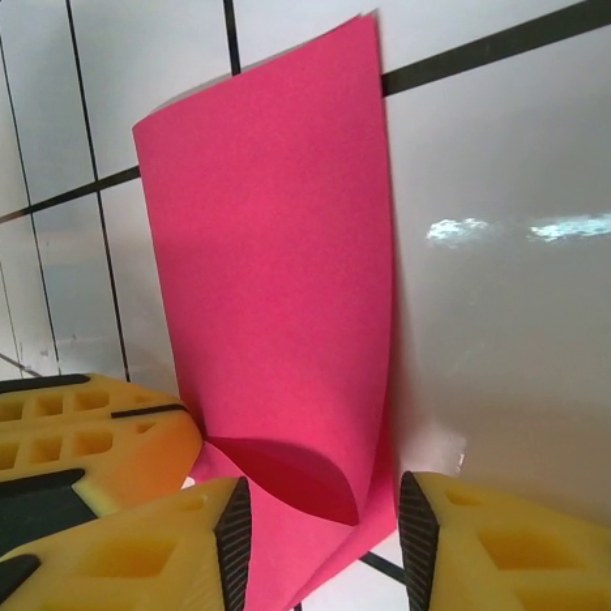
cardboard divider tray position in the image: Can't see any cardboard divider tray
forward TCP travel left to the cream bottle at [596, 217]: Not in the image
paper visible: YES
